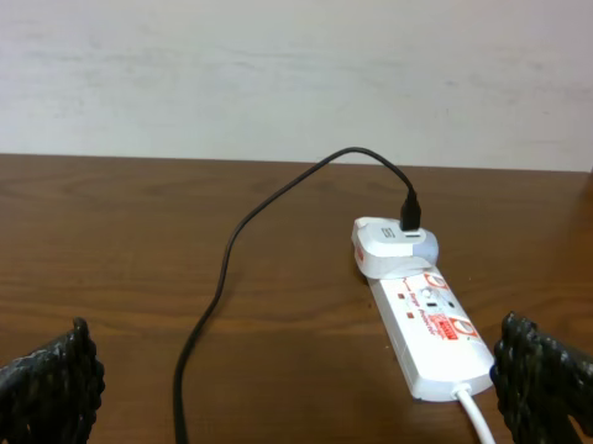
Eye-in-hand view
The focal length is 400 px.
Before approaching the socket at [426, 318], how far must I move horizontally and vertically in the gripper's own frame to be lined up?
To line the gripper up with the socket at [426, 318] in its own frame, it should move 10.3cm to the right and 12.4cm down.
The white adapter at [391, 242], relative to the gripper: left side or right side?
Going by the photo, right.
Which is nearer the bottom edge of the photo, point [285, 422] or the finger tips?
Point [285, 422] is closer to the bottom edge than the finger tips.
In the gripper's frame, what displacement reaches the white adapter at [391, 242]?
The gripper should go 8.3cm to the right, 8.6cm down and 22.8cm forward.
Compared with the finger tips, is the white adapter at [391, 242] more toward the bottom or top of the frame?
The white adapter at [391, 242] is nearer the top of the frame than the finger tips.
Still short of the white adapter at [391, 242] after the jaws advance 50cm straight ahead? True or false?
false
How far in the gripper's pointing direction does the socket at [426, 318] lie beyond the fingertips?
It's 17.6cm.
